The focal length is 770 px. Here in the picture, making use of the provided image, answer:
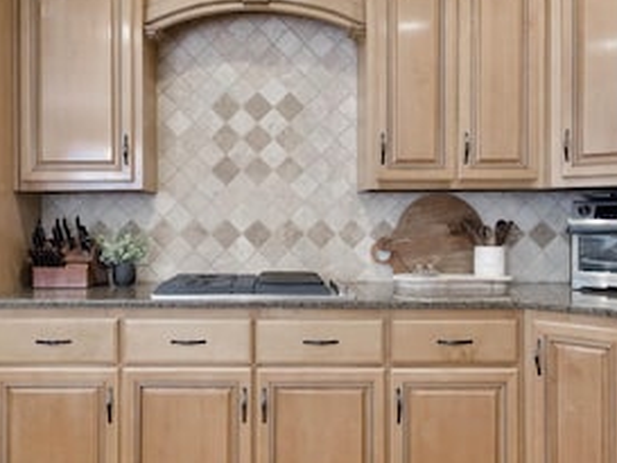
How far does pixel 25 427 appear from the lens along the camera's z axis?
9.05ft

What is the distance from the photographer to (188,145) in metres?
3.46

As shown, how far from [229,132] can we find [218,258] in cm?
58

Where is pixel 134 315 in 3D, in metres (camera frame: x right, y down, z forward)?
(-0.63, 0.30, 2.78)

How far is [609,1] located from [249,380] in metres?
1.90

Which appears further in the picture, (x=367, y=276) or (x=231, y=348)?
(x=367, y=276)

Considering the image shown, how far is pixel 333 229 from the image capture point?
349 cm

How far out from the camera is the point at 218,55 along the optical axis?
11.3 ft

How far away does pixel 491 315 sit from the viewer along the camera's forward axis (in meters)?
2.81

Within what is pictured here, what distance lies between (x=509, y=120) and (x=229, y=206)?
1270 mm

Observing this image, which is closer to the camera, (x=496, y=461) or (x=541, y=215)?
(x=496, y=461)

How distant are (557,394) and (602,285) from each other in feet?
1.76

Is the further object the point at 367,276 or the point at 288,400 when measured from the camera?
the point at 367,276

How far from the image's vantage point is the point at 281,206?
3.49 meters

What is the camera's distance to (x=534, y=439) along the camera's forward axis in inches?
110

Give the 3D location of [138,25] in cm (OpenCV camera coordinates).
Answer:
(-69, -84, 309)

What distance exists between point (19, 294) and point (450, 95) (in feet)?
6.15

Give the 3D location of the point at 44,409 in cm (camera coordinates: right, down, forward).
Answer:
(-96, 64, 276)

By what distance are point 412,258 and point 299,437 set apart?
104 cm

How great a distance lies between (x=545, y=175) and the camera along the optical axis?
3093 mm

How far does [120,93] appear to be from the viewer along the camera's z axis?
308 cm
